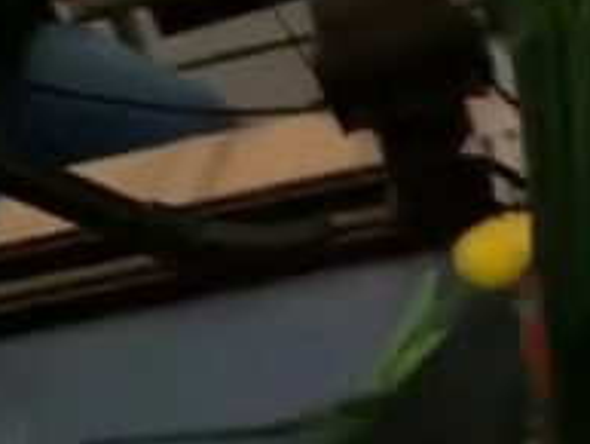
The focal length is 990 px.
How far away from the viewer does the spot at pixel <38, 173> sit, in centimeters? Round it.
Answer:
58 centimeters
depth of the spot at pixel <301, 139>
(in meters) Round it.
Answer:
0.70 meters
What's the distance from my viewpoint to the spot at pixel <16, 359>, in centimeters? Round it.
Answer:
62 centimeters
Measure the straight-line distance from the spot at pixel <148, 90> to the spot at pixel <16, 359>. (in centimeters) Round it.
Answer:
28 centimeters
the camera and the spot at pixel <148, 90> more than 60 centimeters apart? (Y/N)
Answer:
Y
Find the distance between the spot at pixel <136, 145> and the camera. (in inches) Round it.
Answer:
32 inches
